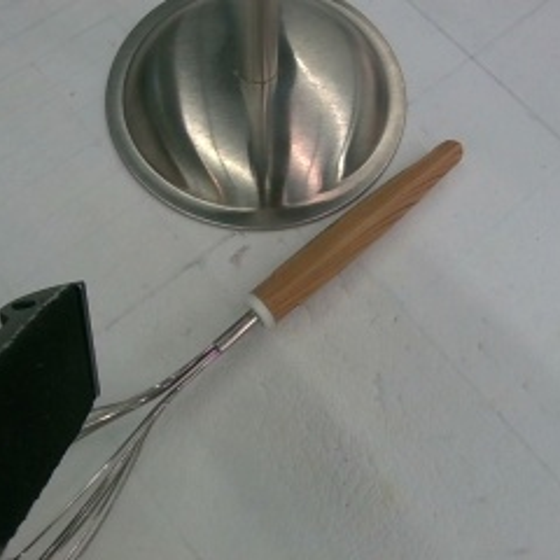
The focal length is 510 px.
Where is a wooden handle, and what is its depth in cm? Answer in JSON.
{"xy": [325, 255], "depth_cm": 20.6}
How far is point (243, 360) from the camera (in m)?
0.214
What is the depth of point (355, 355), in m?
0.216
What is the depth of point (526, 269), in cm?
23.0
